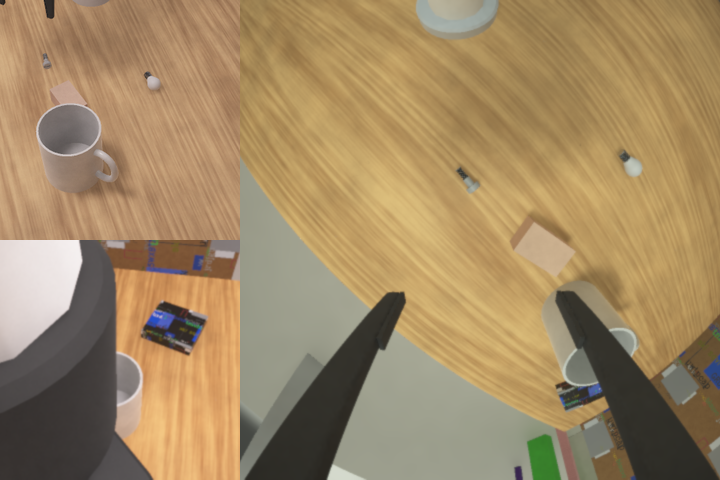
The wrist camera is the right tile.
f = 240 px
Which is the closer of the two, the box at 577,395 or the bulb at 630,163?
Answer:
bulb
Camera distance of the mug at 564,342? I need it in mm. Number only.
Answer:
226
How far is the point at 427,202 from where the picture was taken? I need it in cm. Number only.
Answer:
26.0
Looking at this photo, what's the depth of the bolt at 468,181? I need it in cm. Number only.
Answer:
24.3
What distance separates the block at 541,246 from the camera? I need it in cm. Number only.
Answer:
24.8
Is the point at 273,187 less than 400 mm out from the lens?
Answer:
Yes
